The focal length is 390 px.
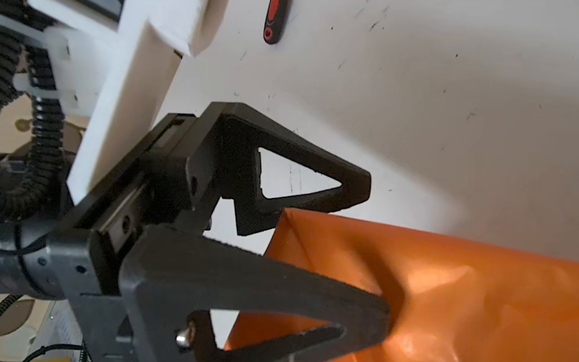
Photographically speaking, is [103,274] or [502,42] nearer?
[103,274]

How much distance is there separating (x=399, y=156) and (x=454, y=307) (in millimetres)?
192

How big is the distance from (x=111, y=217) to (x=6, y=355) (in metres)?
0.77

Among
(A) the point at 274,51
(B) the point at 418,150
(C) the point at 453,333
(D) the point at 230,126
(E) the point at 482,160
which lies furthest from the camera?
(A) the point at 274,51

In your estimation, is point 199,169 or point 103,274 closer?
point 103,274

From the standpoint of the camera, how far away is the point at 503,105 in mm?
249

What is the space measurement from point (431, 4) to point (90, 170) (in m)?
0.28

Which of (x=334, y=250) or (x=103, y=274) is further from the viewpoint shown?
(x=334, y=250)

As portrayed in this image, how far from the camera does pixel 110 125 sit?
5.03 inches

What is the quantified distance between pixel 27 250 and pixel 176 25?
9.3 cm

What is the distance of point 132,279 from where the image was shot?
0.340 ft

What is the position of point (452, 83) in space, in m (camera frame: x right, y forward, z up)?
(0.117, 0.279, 0.064)

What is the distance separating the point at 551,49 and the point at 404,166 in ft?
0.36

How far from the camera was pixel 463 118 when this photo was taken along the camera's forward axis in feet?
0.87

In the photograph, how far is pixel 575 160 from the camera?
0.695ft

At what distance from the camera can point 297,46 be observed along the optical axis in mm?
414

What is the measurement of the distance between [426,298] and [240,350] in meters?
0.07

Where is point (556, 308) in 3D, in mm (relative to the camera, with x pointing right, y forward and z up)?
(69, 95, -31)

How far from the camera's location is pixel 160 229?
117 mm

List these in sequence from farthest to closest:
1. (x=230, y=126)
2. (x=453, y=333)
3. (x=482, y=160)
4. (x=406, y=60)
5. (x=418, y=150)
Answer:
1. (x=406, y=60)
2. (x=418, y=150)
3. (x=482, y=160)
4. (x=230, y=126)
5. (x=453, y=333)

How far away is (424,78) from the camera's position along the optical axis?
0.30 meters

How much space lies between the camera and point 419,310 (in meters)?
0.12

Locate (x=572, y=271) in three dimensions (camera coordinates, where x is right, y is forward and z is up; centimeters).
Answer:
(7.5, 9.8, -2.3)
